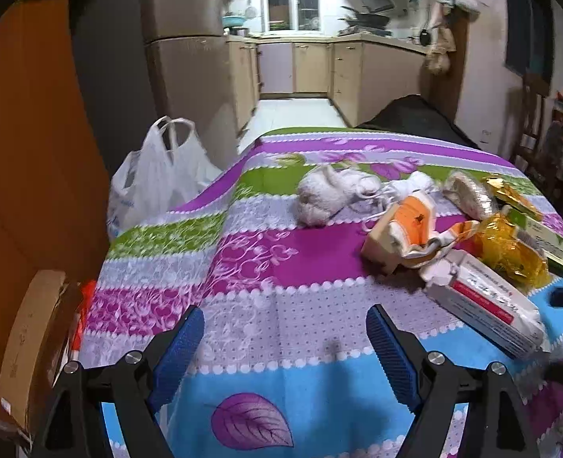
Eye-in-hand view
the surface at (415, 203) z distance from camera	176 millimeters
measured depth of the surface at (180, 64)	563 millimeters
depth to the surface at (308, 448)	90 millimeters
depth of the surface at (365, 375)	120 millimeters
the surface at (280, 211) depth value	231 millimeters
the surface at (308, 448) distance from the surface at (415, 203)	190 millimeters
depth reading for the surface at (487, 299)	123 millimeters
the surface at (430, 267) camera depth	157 millimeters
